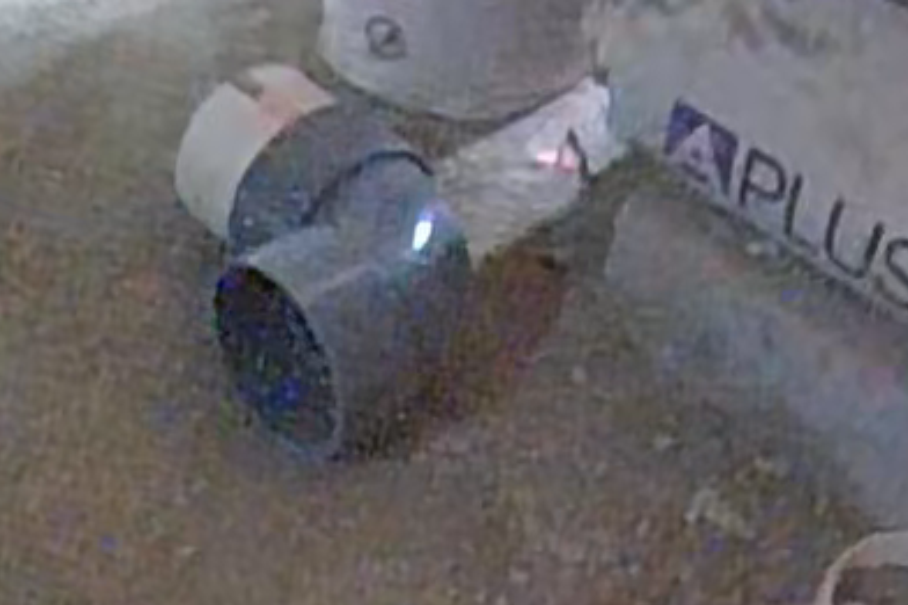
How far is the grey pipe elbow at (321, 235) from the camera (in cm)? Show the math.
Opposite edges: (267, 64), (372, 446)
Physical size ≈ 19.0 cm
Size in the image = √((372 − 267)² + (446 − 64)²) = 396 px
Focal length ≈ 1600 px
Distance = focal length × physical size / size in the image = 1600 × 19.0 / 396 = 76.8 cm
